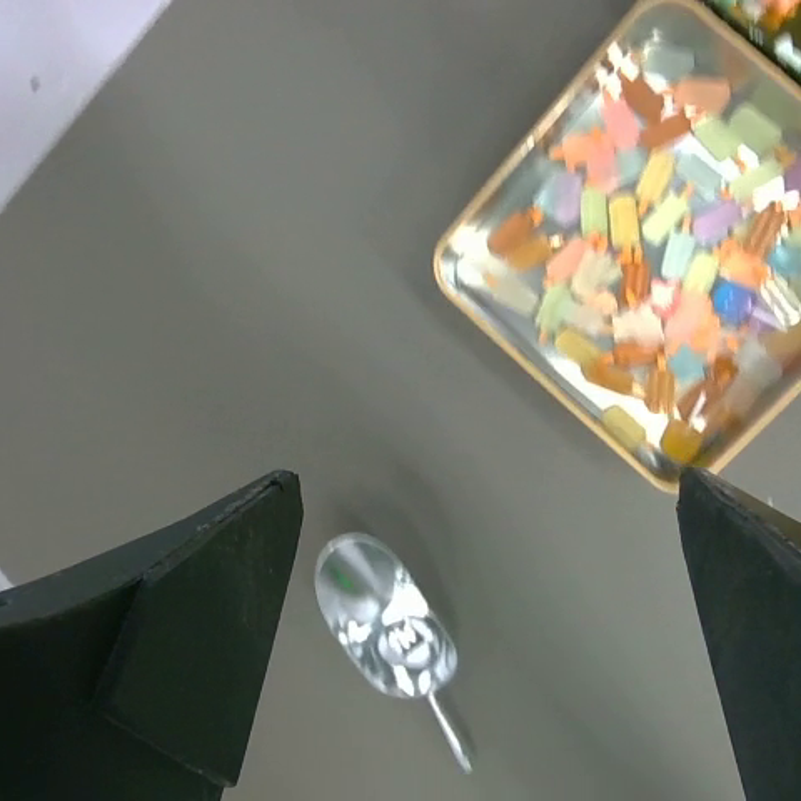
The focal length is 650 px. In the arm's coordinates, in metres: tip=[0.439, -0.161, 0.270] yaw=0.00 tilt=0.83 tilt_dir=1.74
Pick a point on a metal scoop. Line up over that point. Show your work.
Metal scoop: pixel (379, 616)
Going straight down, the gripper lands at: (569, 410)
Gap right in the picture: about -0.107 m
Gap up in the picture: about -0.117 m
Picture right, in the arm's axes = (cos(yaw), sin(yaw)) = (cos(0.00), sin(0.00)) = (1.000, 0.000)
Picture up, in the arm's axes = (-sin(yaw), cos(yaw)) = (0.000, 1.000)
Move = gap right * picture right + gap up * picture up = -0.107 * (1.000, 0.000) + (-0.117) * (0.000, 1.000) = (-0.107, -0.117) m
New position = tip + move = (0.439, -0.161) + (-0.107, -0.117) = (0.332, -0.278) m
Distance to move = sqrt((-0.107)^2 + (-0.117)^2) = 0.159 m
Already lined up (within 0.02 m)? 0.159 >= 0.02, so no
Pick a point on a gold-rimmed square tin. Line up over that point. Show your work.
Gold-rimmed square tin: pixel (683, 24)
Going straight down, the gripper lands at: (569, 410)
Gap right in the picture: about 0.062 m
Gap up in the picture: about 0.204 m
Picture right, in the arm's axes = (cos(yaw), sin(yaw)) = (cos(0.00), sin(0.00)) = (1.000, 0.000)
Picture up, in the arm's axes = (-sin(yaw), cos(yaw)) = (0.000, 1.000)
Move = gap right * picture right + gap up * picture up = 0.062 * (1.000, 0.000) + 0.204 * (0.000, 1.000) = (0.062, 0.204) m
New position = tip + move = (0.439, -0.161) + (0.062, 0.204) = (0.501, 0.043) m
Distance to move = sqrt(0.062^2 + 0.204^2) = 0.213 m
Already lined up (within 0.02 m)? 0.213 >= 0.02, so no
